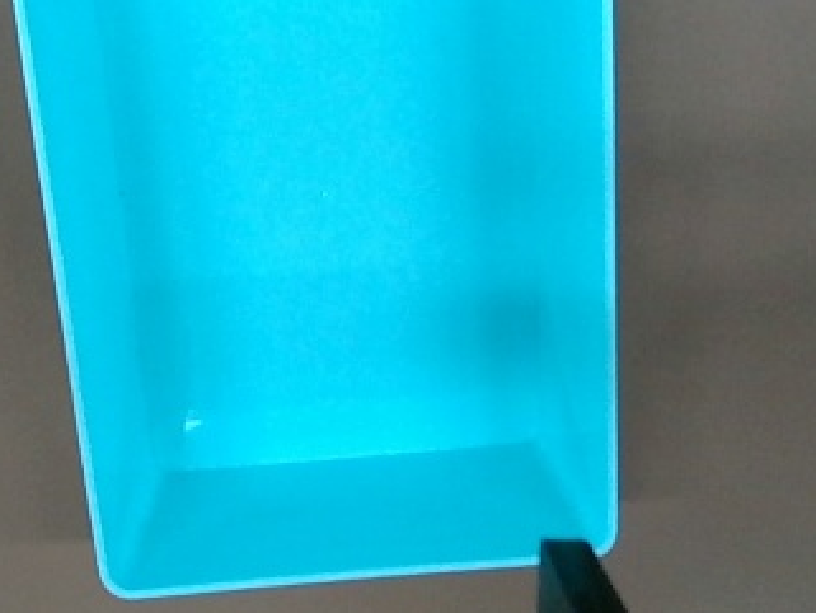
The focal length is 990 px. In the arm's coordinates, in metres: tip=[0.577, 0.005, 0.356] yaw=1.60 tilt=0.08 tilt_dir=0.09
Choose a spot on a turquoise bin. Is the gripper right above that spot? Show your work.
Turquoise bin: at (321, 72)
Spot straight below the gripper: (290, 204)
Gap right in the image ≈ 0.015 m
Gap up in the image ≈ 0.060 m
Image right, in the arm's axes = (cos(yaw), sin(yaw)) = (cos(1.60), sin(1.60)) = (-0.029, 1.000)
Image up, in the arm's axes = (-sin(yaw), cos(yaw)) = (-1.000, -0.029)
Move = gap right × image right + gap up × image up = 0.015 × (-0.029, 1.000) + 0.060 × (-1.000, -0.029) = (-0.060, 0.013) m
Target = tip + move = (0.577, 0.005) + (-0.060, 0.013) = (0.517, 0.018) m
Distance to move = √((-0.060)² + 0.013²) = 0.061 m
Lined up (within 0.02 m)? 0.061 ≥ 0.02, so no
